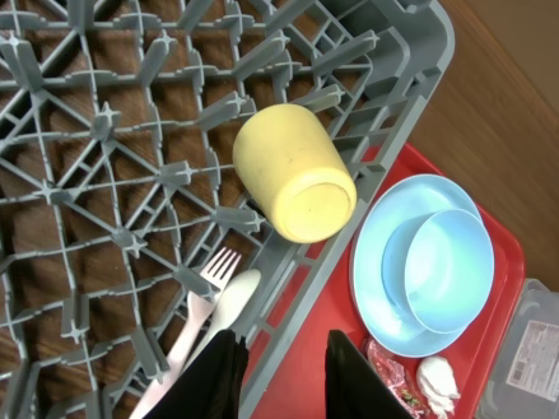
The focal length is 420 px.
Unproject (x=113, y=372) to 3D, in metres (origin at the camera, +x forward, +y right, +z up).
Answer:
(0.307, -0.123, -0.121)

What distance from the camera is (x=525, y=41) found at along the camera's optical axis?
47.2cm

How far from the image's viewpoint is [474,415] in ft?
1.589

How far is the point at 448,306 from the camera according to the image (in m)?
0.421

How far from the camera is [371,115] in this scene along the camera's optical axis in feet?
1.174

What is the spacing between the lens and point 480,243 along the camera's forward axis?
0.410 m

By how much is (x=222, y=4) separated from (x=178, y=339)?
0.261 metres

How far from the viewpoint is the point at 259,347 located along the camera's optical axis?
28.0 cm

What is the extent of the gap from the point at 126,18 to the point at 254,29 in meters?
0.104

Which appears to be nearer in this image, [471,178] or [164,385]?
[164,385]

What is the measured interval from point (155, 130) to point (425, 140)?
0.287 m

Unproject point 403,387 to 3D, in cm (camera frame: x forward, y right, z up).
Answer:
(42.1, 12.6, -18.2)

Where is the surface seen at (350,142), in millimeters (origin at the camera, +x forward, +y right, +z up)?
(353, 61, 58)

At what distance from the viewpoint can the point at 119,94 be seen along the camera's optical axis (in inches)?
12.01

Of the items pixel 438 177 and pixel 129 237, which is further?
pixel 438 177

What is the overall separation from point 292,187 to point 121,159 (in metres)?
0.138

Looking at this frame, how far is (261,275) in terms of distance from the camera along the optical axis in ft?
1.037

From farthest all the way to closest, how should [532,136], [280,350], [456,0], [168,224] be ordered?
[532,136], [456,0], [168,224], [280,350]

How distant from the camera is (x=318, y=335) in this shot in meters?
0.386

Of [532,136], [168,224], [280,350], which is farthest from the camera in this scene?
[532,136]

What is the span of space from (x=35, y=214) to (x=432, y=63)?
1.026 ft

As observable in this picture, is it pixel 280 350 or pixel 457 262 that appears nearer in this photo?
pixel 280 350

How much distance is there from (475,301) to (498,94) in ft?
0.839
